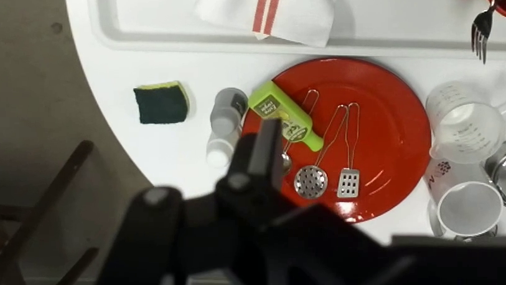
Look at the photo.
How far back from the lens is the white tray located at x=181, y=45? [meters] Estimated at 0.57 meters.
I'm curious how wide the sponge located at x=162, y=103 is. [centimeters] Close to 7 centimeters.
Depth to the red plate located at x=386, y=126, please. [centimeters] The depth is 60 centimeters.
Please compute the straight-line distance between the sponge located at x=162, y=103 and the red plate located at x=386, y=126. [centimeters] Close to 30 centimeters.
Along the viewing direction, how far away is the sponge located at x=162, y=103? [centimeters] I'd estimate 61 centimeters.
